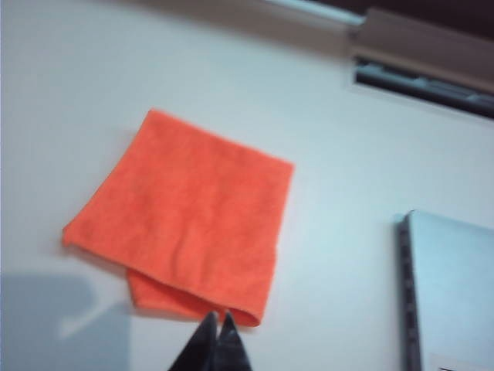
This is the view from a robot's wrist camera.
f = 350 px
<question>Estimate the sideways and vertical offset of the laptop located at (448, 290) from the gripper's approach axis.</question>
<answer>17.6 centimetres right, 14.7 centimetres down</answer>
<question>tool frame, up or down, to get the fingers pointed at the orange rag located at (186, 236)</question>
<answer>down</answer>
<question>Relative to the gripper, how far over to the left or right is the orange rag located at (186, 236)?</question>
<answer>4.9 centimetres left</answer>
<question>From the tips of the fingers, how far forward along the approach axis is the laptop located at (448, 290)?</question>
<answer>16.0 centimetres</answer>
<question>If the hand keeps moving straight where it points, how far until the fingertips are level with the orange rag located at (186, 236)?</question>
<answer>17.3 centimetres</answer>
